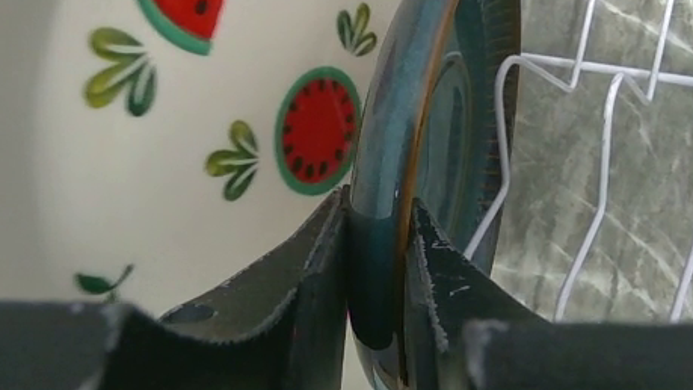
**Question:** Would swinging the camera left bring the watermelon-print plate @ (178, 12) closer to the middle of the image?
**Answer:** yes

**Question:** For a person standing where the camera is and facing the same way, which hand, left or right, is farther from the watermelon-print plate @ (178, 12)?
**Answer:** right

